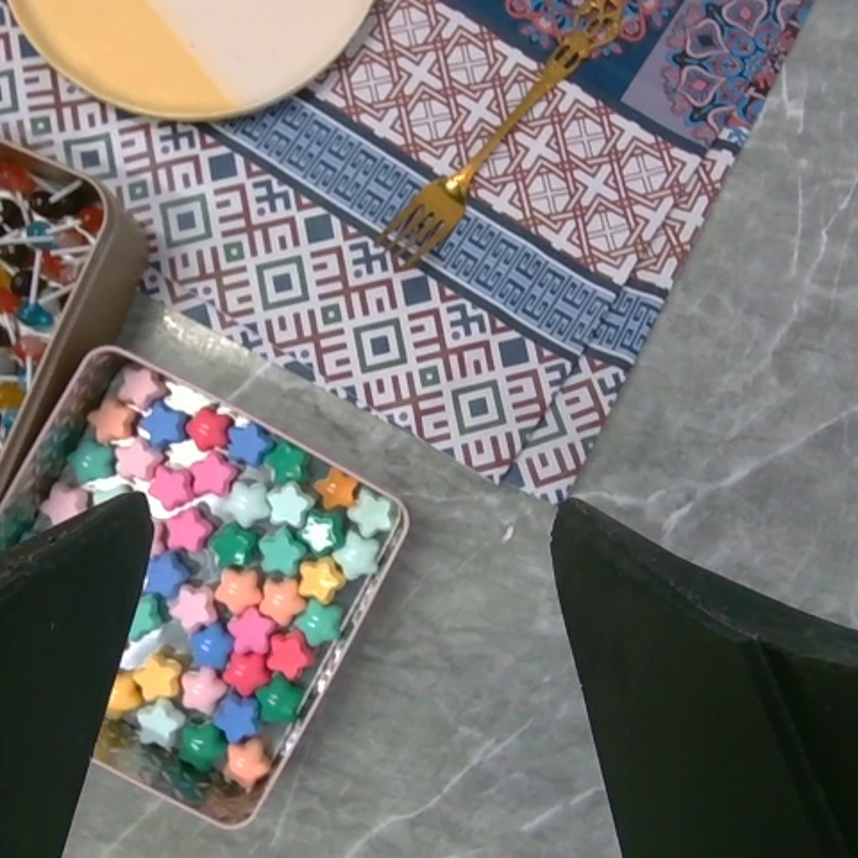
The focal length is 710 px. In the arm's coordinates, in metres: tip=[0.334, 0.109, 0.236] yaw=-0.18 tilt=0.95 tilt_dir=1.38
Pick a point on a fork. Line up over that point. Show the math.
Fork: pixel (426, 222)
Where the gripper would land: (359, 491)
Gap right in the picture ~ 0.035 m
Gap up in the picture ~ 0.144 m
Picture right, in the arm's axes = (cos(yaw), sin(yaw)) = (cos(-0.18), sin(-0.18)) = (0.984, -0.179)
Picture up, in the arm's axes = (-sin(yaw), cos(yaw)) = (0.179, 0.984)
Move = gap right * picture right + gap up * picture up = 0.035 * (0.984, -0.179) + 0.144 * (0.179, 0.984) = (0.060, 0.135) m
Goal = tip + move = (0.334, 0.109) + (0.060, 0.135) = (0.394, 0.244) m
Length of the move = sqrt(0.060**2 + 0.135**2) = 0.148 m
Already lined up (within 0.02 m)? 0.148 >= 0.02, so no
